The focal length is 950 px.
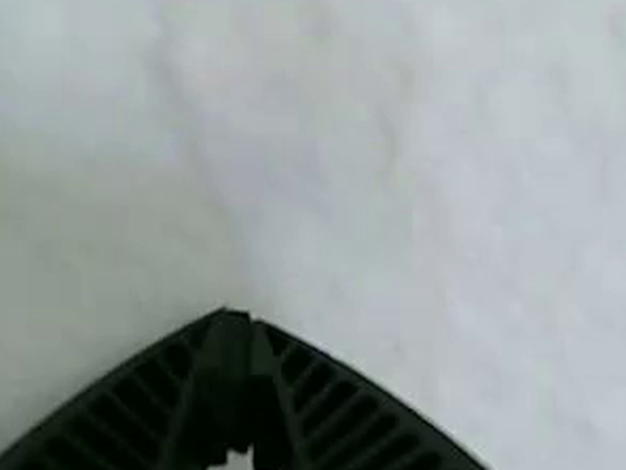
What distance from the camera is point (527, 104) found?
12.2cm

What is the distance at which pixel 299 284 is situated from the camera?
12.5 centimetres

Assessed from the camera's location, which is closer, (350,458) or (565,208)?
(350,458)

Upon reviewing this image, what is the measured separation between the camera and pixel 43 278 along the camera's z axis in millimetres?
128

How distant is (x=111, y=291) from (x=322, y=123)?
1.40 inches

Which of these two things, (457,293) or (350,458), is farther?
(457,293)

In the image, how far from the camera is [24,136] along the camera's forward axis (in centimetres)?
12.5

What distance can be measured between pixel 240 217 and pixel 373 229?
1.8cm

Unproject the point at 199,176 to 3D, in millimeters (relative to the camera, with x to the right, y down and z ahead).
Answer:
(-15, -8, 125)

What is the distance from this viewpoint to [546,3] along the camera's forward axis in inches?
4.71

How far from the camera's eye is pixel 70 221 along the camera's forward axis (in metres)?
0.13

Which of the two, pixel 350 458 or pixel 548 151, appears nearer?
pixel 350 458

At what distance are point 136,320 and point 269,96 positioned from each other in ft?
0.11

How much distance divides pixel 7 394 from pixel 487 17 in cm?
8.1

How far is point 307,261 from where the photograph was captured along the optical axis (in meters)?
0.13

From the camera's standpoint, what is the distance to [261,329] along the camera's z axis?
0.12m

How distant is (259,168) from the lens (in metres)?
0.12

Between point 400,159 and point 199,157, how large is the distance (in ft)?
0.09

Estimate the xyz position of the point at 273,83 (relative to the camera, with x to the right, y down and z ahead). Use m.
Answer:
(-0.005, -0.020, 0.122)

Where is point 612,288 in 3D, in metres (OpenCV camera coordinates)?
(0.039, 0.007, 0.125)
